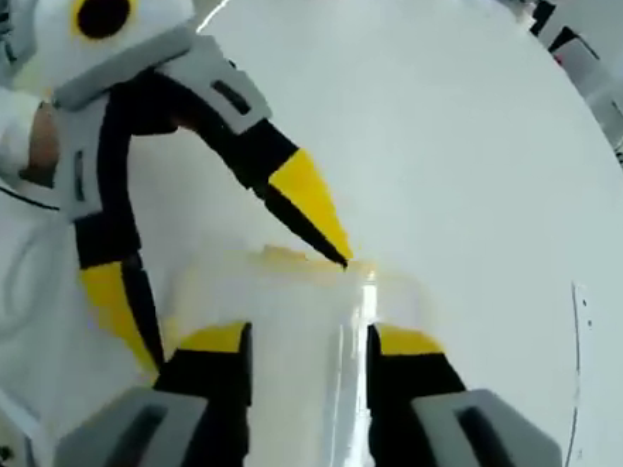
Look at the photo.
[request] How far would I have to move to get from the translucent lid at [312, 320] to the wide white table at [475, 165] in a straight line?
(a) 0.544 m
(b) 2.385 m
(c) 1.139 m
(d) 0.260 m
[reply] (d) 0.260 m
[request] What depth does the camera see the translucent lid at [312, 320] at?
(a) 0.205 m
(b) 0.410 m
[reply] (a) 0.205 m
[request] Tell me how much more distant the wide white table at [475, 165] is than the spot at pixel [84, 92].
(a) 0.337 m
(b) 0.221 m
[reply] (b) 0.221 m
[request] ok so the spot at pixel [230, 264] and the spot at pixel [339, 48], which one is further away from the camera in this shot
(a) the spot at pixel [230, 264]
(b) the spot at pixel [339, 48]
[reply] (b) the spot at pixel [339, 48]
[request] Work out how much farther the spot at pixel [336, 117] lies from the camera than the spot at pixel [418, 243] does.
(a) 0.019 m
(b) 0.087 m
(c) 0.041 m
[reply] (c) 0.041 m
